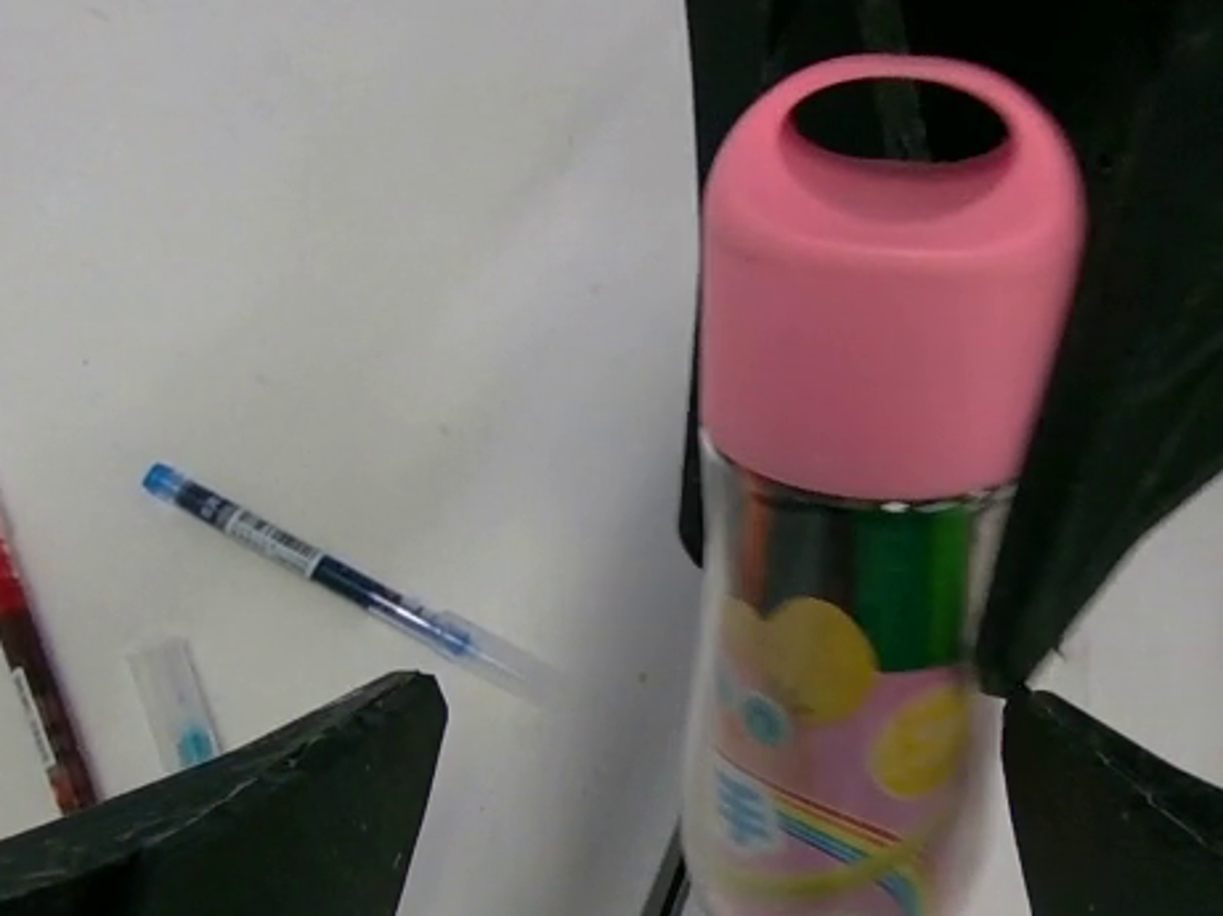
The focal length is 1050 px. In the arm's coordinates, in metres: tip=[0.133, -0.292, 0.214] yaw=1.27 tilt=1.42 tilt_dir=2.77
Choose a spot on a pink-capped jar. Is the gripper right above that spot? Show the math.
Pink-capped jar: at (882, 296)
Spot straight below the gripper: (713, 707)
Offset right in the picture ~ -0.009 m, after correcting for the viewing angle (in raw pixels, the point is right of the landing spot)
Offset up in the picture ~ 0.019 m
Picture right, in the arm's axes = (cos(yaw), sin(yaw)) = (cos(1.27), sin(1.27)) = (0.296, 0.955)
Picture up, in the arm's axes = (-sin(yaw), cos(yaw)) = (-0.955, 0.296)
Move = offset right * picture right + offset up * picture up = -0.009 * (0.296, 0.955) + 0.019 * (-0.955, 0.296) = (-0.021, -0.003) m
Goal = tip + move = (0.133, -0.292) + (-0.021, -0.003) = (0.112, -0.295) m
Distance to move = sqrt((-0.021)**2 + (-0.003)**2) = 0.021 m
Lined up (within 0.02 m)? 0.021 >= 0.02, so no
